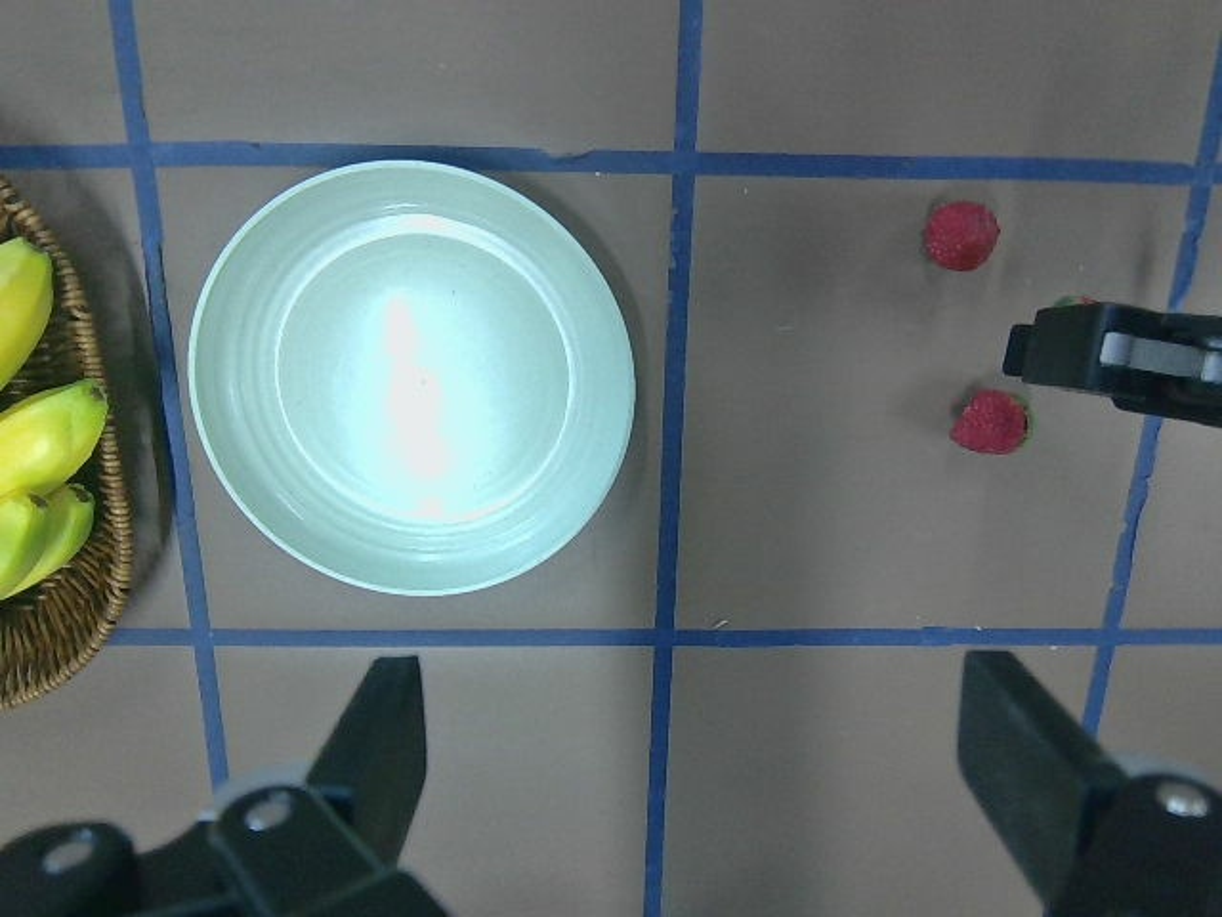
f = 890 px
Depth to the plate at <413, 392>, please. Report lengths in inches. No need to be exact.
16 inches.
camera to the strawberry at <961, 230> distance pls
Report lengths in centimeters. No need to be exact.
38 centimeters.
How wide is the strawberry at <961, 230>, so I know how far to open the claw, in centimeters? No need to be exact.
3 centimeters.
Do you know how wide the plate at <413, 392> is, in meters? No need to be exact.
0.20 meters.
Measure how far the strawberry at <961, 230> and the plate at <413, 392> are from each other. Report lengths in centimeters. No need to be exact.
25 centimeters.
